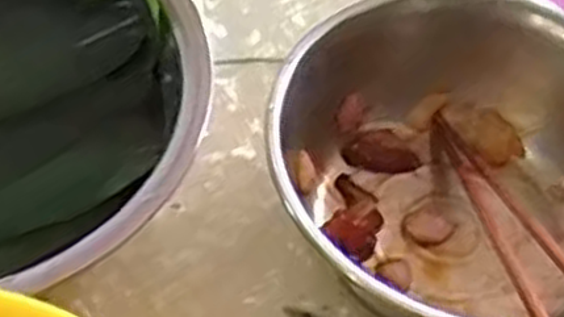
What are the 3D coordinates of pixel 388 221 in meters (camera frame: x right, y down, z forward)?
(0.071, 0.042, 0.635)

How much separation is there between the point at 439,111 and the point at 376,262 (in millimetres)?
133

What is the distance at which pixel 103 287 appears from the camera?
0.600m

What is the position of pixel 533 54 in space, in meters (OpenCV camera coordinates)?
(0.168, -0.069, 0.642)

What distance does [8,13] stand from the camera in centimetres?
66.0

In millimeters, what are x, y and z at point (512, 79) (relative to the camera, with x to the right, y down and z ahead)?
(155, -53, 649)

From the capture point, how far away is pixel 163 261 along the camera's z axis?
61.0 cm

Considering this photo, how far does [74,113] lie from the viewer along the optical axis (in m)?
0.612

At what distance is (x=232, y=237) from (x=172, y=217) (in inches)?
1.73

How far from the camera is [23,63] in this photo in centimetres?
64.4

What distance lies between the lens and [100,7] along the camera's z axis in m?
0.646

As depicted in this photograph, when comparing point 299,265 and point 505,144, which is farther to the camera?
point 505,144

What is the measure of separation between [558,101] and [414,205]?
0.119 m

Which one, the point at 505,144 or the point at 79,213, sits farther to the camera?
the point at 505,144

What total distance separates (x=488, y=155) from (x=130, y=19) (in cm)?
26.6

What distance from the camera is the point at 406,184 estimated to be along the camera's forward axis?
0.649 m

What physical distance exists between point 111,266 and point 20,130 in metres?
0.106

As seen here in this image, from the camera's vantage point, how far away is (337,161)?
65.5 cm

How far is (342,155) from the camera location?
66.0 centimetres

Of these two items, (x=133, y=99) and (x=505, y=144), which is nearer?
(x=133, y=99)

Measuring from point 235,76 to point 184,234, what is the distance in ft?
0.466
